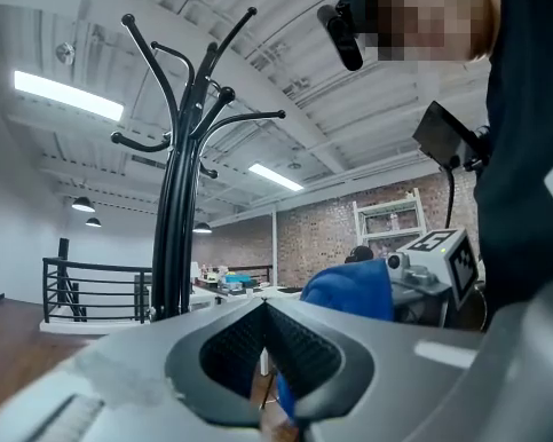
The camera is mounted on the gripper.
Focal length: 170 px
Could you tell me how far apart the spot at pixel (x=180, y=117) and the spot at pixel (x=365, y=144) really are? Answer: 11ft
depth from camera for the spot at pixel (x=292, y=123) Answer: That's 6ft.
Estimate the camera's range to the spot at pixel (x=258, y=131). Answer: 8ft from the camera.
What's the distance from my viewpoint to the spot at pixel (x=379, y=195)? Answer: Somewhere near 10ft.
Could you figure out which of the spot at pixel (x=364, y=211) and the spot at pixel (x=180, y=117) is farther away? Answer: I think the spot at pixel (x=364, y=211).
How far is the spot at pixel (x=408, y=139) from where the picture was taken? Answer: The depth is 8ft.
depth from camera for the spot at pixel (x=365, y=144) Answer: Estimated at 9ft.
How far is the spot at pixel (x=364, y=211) located from the spot at pixel (x=408, y=139)? Answer: Straight line: 5ft.
